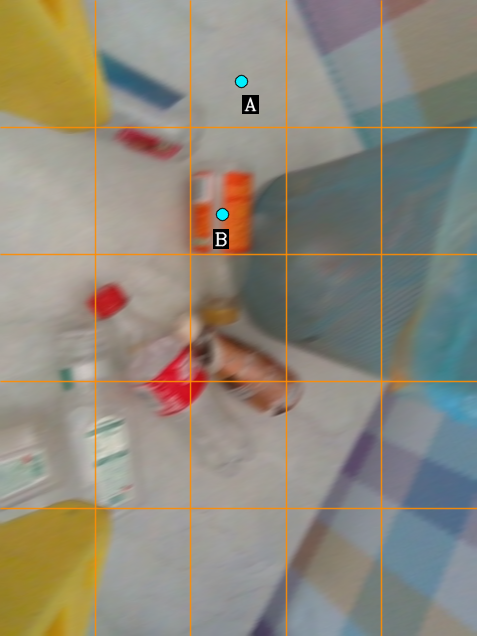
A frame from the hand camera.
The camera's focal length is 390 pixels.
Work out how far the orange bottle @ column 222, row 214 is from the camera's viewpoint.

0.362 m

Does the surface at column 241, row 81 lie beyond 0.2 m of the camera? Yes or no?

yes

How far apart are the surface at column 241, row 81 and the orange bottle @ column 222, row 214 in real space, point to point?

0.171 m

